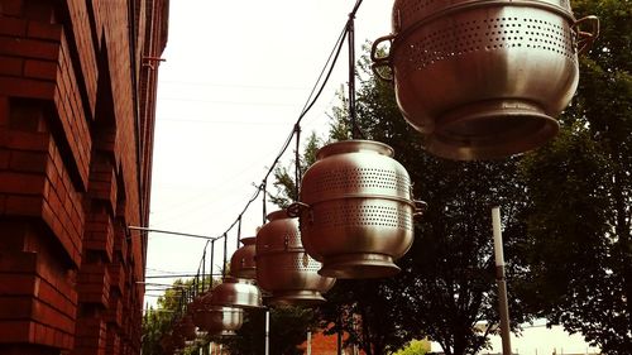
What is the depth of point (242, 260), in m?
5.043
